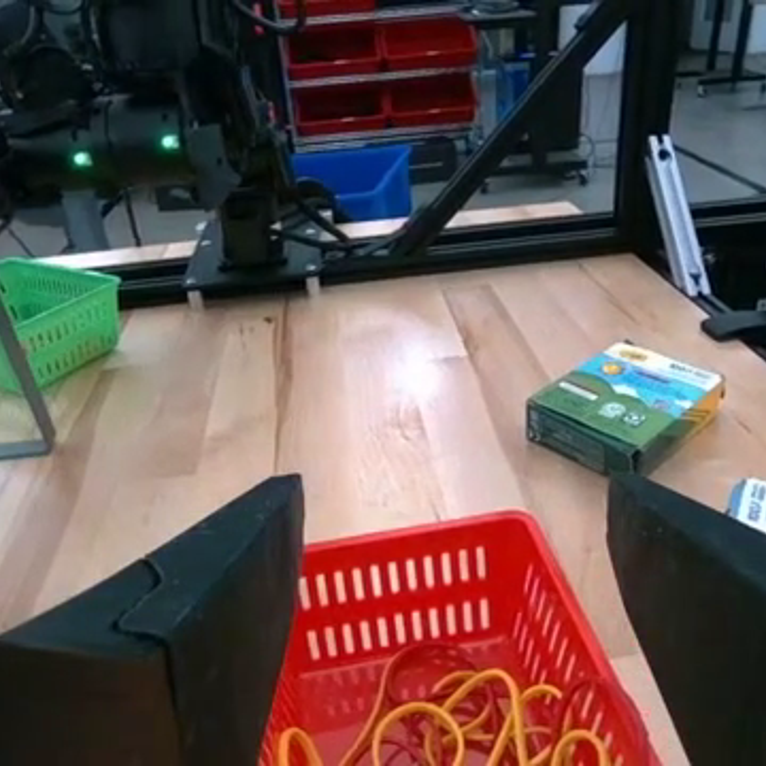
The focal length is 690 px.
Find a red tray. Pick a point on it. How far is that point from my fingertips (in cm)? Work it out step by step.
Where the fingertips would meet: at (461, 509), depth ≈ 11.0 cm
Red tray: at (426, 43), depth ≈ 379.2 cm
Forward = object depth - fingertip depth = 379.2 - 11.0 = 368.2 cm
Right of the fingertips ≈ 15.3 cm
Down from the fingertips ≈ -193.1 cm
Straight-line distance = sqrt(forward^2 + right^2 + down^2) = sqrt(368.2^2 + 15.3^2 + (-193.1)^2) = 416.0 cm
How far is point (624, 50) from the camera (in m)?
0.583
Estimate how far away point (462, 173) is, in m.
0.612
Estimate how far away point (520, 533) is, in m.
0.268
